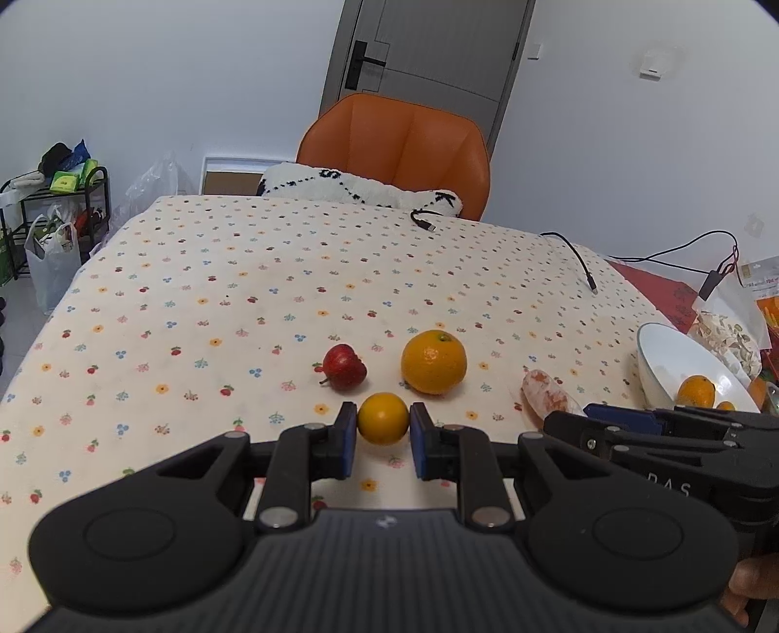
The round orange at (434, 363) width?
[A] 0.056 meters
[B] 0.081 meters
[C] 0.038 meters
C

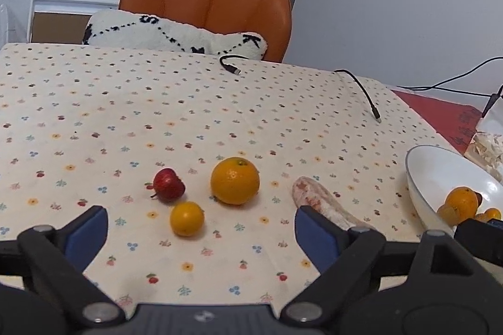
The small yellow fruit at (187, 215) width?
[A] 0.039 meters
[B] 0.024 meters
B

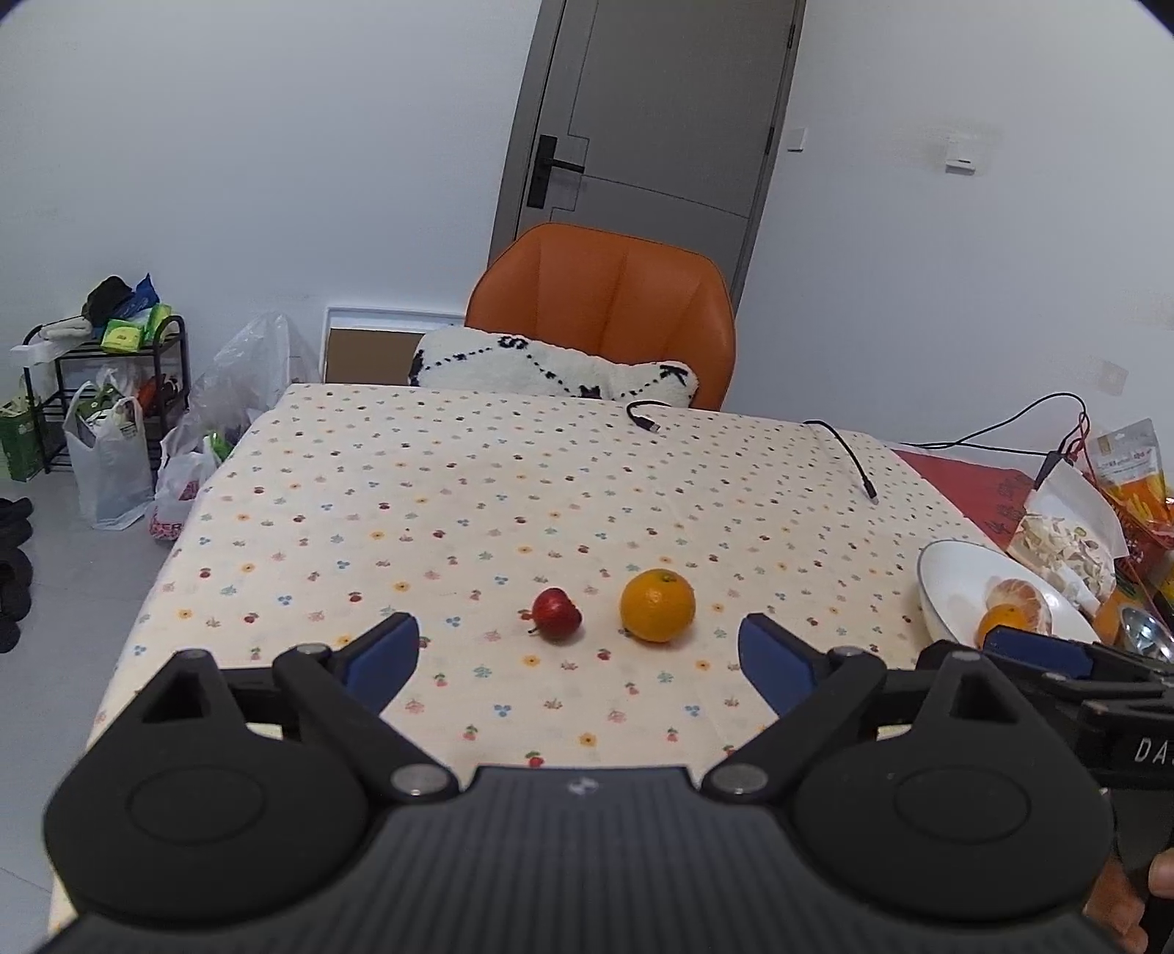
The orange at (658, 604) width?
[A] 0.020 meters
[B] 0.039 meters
B

